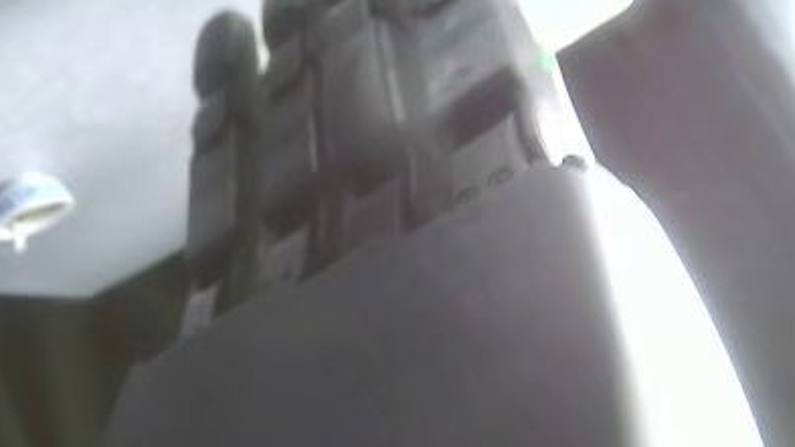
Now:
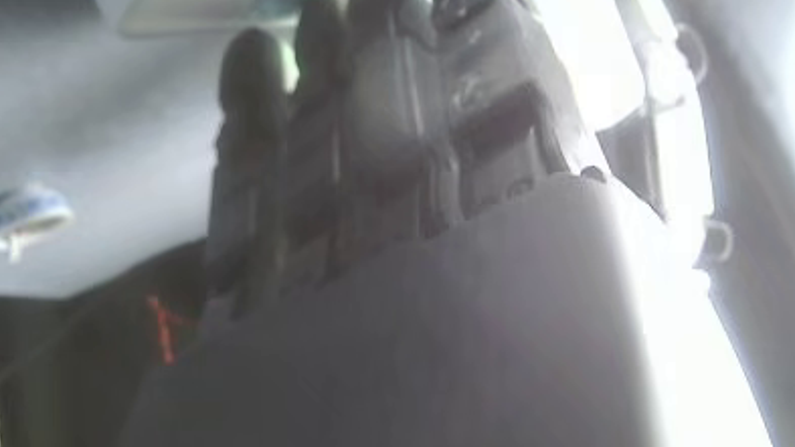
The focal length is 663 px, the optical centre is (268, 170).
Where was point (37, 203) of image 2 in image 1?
[36, 190]
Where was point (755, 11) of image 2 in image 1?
out of view
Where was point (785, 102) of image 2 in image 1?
[793, 42]
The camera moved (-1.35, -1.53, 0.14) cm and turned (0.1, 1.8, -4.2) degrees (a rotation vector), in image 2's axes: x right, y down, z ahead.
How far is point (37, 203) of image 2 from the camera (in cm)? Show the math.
Same point in image 1: (36, 190)
Lens distortion: small
With the camera's turn undone = (36, 190) rotated by (-0.1, -1.8, 4.2) degrees = (11, 173)
Shift in y = 173 - 203 = -30 px
Pixels from centre = 173 - 170 = 3 px
Depth = (focal length * move down - pixels from centre * move ahead) / shift = (663 * (-1.53) - 3 * 0.14) / (-30) = (-1014.39 - 0.42) / (-30) = -1014.81 / (-30) = 33.8 cm
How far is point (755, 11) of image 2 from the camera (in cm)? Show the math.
Same point in image 1: out of view, so can't triangulate
Depth: about 53.4 cm
